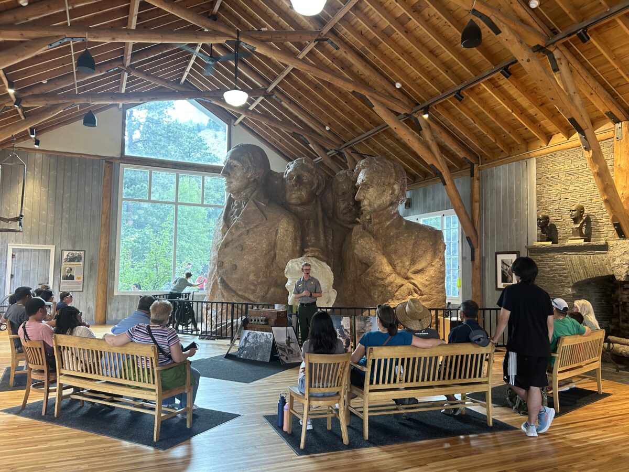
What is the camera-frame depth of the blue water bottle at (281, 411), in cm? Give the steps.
Edge pixels: (283, 392), (278, 427)
Real size parallel to the image plane ≈ 30.0 cm
Apparent size = √((283 − 278)² + (427 − 392)²) = 35 px
Focal length ≈ 470 px
Distance = focal length × real size / apparent size = 470 × 30.0 / 35 = 402.9 cm
